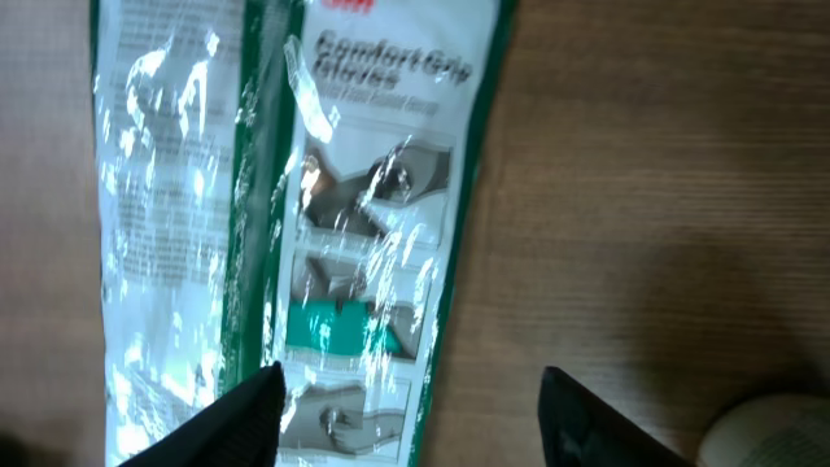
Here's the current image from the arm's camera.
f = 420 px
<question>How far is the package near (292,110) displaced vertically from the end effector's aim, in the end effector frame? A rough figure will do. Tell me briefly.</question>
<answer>Should be 5 cm up.</answer>
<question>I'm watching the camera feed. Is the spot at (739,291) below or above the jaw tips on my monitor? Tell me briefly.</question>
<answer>The spot at (739,291) appears above the jaw tips in the picture.</answer>
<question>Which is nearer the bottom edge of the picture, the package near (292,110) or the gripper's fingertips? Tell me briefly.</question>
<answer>The gripper's fingertips are closer to the bottom edge than the package near (292,110).</answer>
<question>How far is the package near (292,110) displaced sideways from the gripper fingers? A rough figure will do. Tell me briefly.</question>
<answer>4 cm to the left to line up with the package near (292,110).</answer>
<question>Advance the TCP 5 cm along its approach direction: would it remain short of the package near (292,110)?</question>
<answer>yes</answer>
